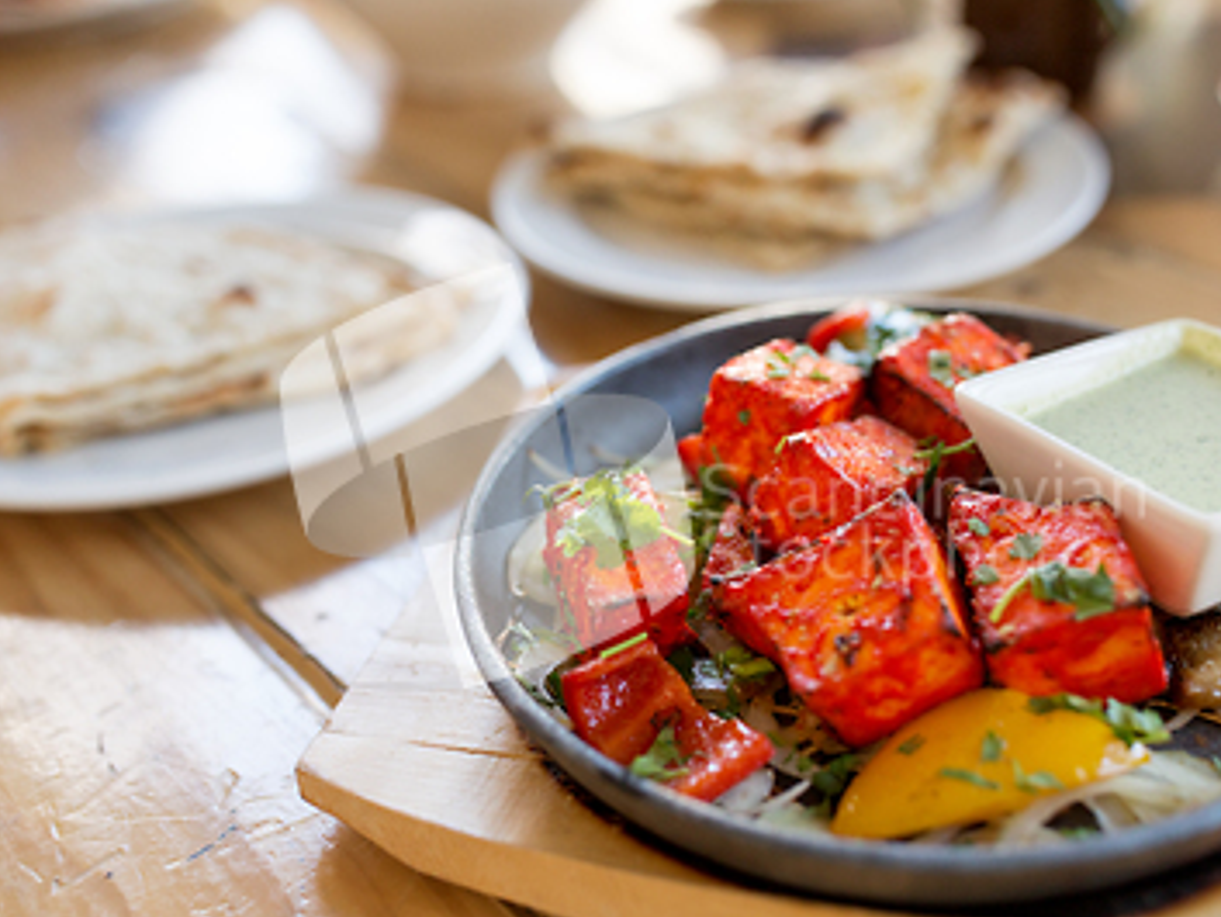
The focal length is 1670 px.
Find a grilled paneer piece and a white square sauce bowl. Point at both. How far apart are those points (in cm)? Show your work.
Grilled paneer piece: at (859, 621), depth ≈ 29.8 cm
White square sauce bowl: at (1201, 451), depth ≈ 33.3 cm
Offset across the image ≈ 7.8 cm
Depth offset = 33.3 - 29.8 = 3.5 cm
Total distance = sqrt(offset across the image^2 + depth offset^2) = sqrt(7.8^2 + 3.5^2) = 8.5 cm
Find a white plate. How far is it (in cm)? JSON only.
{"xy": [880, 268], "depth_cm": 52.9}
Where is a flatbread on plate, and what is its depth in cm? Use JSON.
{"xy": [153, 320], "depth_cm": 48.6}
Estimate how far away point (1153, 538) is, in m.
0.308
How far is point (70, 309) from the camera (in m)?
0.492
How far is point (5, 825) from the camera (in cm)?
34.0
